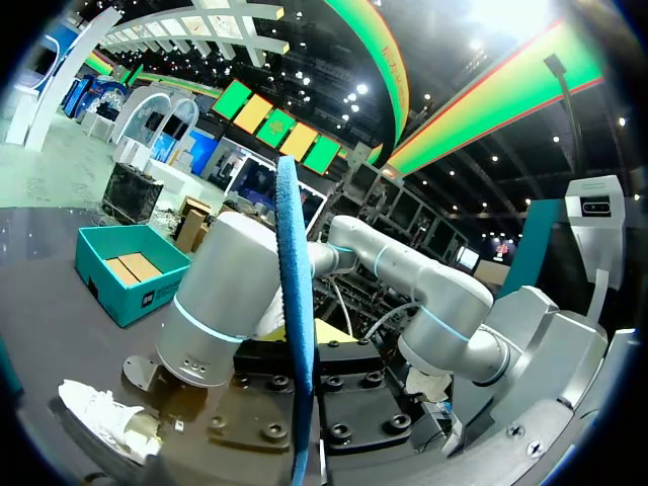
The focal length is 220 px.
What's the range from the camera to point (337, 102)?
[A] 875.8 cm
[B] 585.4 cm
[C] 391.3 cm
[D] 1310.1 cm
B

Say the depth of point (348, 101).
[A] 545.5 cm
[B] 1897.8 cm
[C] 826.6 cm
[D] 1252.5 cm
A

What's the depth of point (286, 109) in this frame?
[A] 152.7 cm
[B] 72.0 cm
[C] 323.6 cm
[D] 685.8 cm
D

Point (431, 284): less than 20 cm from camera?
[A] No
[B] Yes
A

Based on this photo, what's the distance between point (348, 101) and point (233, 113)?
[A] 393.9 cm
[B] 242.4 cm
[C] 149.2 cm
A

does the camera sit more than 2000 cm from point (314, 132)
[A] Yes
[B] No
B

